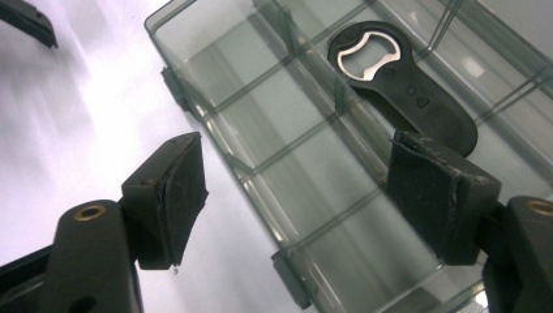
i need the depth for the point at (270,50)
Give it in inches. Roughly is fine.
7 inches
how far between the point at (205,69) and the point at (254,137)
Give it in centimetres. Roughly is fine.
6 centimetres
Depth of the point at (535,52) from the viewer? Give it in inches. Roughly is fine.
6 inches
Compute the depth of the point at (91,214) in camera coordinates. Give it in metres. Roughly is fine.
0.07 metres
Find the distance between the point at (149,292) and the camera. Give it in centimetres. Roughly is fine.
17 centimetres
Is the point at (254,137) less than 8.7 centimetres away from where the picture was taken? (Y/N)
N
